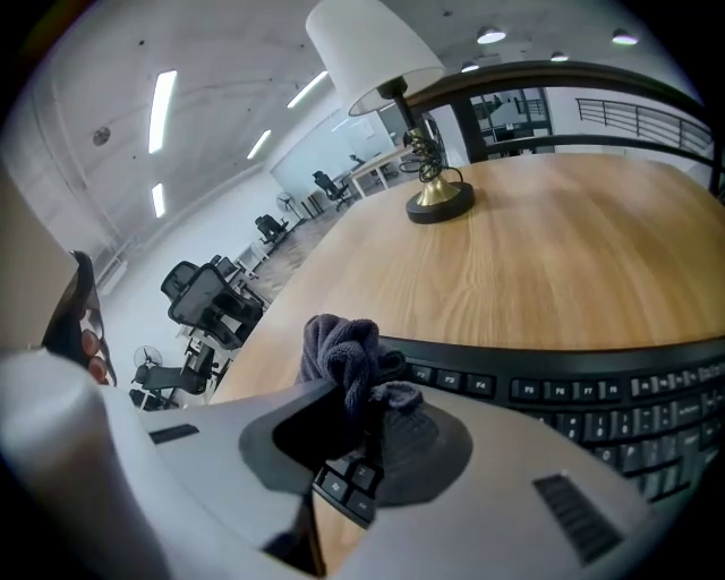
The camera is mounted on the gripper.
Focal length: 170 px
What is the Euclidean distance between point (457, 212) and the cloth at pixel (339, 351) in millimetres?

It comes to 267mm.

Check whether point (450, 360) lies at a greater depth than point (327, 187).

no

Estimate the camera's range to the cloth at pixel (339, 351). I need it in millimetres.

Estimated at 94mm.

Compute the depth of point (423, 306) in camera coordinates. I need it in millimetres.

Somewhere near 170mm.

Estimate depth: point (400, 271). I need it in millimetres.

224mm.

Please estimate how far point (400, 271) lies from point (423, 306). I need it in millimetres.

roughly 70mm

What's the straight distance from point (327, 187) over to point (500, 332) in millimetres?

I get 4579mm.

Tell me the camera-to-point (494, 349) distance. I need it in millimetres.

The depth is 91mm.

